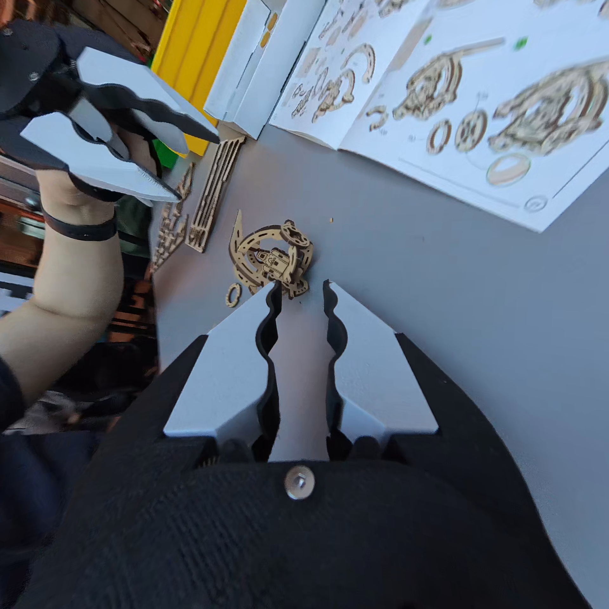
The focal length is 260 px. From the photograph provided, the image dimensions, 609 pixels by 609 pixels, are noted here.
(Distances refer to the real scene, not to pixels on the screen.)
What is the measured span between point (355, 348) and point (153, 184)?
0.154 meters

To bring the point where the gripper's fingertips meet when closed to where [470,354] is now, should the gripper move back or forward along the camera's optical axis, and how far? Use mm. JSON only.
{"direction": "back", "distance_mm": 46}

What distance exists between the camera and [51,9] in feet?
13.921

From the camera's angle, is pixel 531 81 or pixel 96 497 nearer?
pixel 96 497

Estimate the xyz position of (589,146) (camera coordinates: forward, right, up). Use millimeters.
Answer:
(93, 104, 58)

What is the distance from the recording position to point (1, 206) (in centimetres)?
489.4

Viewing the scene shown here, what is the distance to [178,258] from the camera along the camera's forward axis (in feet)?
1.432

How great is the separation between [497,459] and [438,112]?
0.158 meters

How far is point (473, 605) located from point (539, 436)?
0.075 meters

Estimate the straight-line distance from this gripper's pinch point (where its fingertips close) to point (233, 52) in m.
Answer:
0.450

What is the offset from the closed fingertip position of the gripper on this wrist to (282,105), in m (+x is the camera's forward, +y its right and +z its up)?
(0.129, -0.023, 0.207)

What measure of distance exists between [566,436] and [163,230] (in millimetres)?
647

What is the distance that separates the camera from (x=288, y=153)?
9.95 inches

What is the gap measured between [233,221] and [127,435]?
28.3 cm

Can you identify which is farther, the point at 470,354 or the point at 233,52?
the point at 233,52

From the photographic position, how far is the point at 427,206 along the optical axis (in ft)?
0.441

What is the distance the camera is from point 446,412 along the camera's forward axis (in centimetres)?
6.7

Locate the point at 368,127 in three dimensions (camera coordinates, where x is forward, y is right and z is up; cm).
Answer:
(16.4, 4.1, 11.3)

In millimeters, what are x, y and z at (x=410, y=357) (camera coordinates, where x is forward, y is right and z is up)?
(84, 35, -18)

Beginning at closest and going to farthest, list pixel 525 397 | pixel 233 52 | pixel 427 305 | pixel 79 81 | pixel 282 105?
1. pixel 525 397
2. pixel 427 305
3. pixel 79 81
4. pixel 282 105
5. pixel 233 52

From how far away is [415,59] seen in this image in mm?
148

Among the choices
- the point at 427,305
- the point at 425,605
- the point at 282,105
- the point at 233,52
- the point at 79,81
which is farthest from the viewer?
the point at 233,52

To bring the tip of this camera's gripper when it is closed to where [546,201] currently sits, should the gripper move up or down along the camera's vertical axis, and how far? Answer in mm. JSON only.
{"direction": "up", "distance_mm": 27}

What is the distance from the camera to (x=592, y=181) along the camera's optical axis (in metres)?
0.091

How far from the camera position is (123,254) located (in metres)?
1.131

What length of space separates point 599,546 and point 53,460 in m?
0.450

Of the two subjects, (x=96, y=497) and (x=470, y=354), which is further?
(x=470, y=354)
